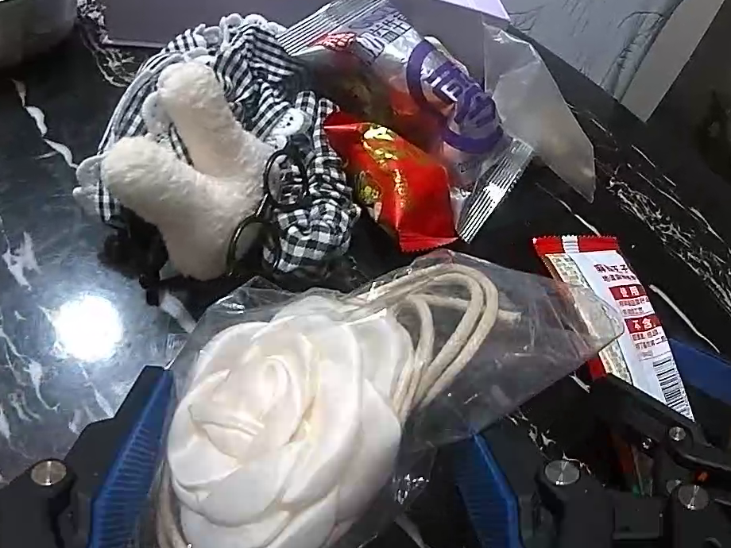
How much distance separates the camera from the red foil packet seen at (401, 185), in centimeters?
16.6 centimeters
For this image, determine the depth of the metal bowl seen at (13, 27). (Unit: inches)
7.8 inches
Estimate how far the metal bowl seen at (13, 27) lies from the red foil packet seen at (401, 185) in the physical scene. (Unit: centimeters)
20.5 centimeters
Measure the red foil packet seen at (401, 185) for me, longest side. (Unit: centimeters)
6.7 centimeters
